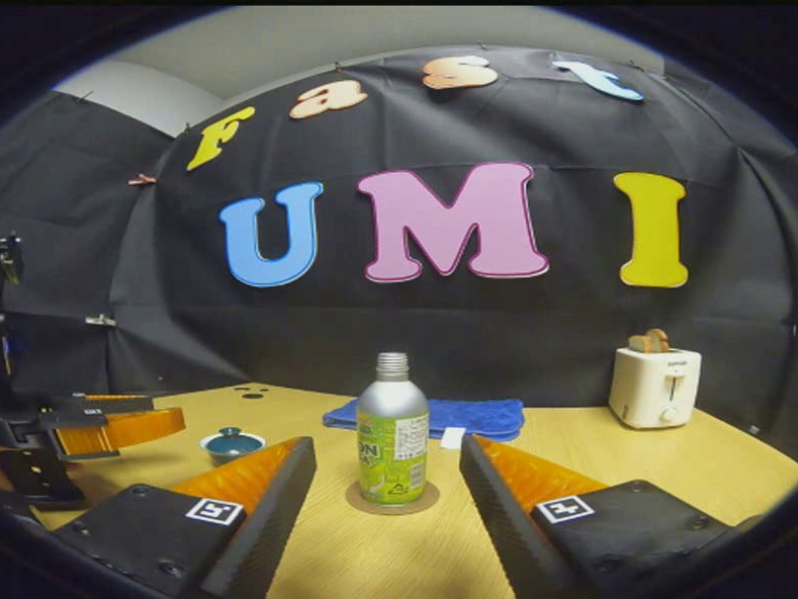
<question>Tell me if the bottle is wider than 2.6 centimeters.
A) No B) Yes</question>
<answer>B) Yes</answer>
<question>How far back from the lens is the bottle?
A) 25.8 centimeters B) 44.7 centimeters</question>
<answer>A) 25.8 centimeters</answer>
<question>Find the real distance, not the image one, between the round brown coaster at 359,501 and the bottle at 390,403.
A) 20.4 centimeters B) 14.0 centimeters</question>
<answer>B) 14.0 centimeters</answer>
